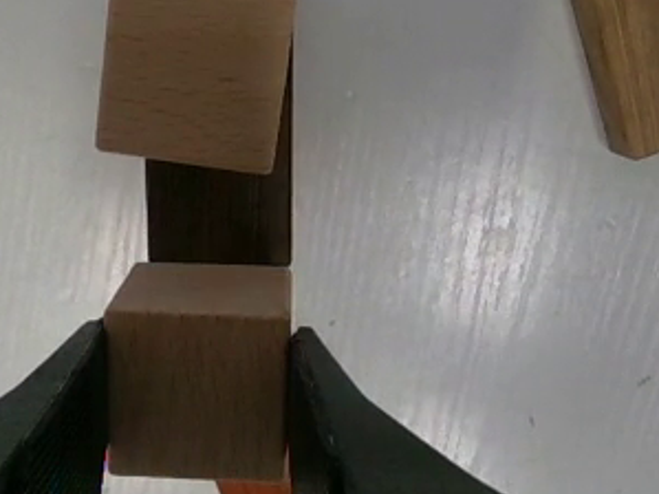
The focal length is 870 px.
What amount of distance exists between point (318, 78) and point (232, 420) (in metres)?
0.113

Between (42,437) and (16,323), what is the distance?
0.156 meters

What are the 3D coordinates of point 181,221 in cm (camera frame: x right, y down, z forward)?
(-3.1, -0.5, 17.6)

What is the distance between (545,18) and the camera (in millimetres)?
228

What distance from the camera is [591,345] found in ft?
0.827

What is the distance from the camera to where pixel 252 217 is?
0.177m

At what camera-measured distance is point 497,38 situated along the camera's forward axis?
0.228m

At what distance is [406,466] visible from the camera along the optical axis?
0.289 feet

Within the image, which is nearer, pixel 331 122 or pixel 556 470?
pixel 331 122

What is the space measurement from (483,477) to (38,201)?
0.497 feet

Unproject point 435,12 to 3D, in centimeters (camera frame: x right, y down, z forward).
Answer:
(2.7, -6.0, 22.5)

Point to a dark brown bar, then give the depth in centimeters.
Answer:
[219,208], 17.5 centimeters

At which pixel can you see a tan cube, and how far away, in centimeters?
[197, 404], 14.0 centimeters

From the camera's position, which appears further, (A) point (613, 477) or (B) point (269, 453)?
(A) point (613, 477)

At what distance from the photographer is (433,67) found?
229mm

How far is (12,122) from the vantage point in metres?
0.224

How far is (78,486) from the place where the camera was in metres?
0.113

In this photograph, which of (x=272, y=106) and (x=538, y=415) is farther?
(x=538, y=415)

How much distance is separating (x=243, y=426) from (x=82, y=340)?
0.101 ft
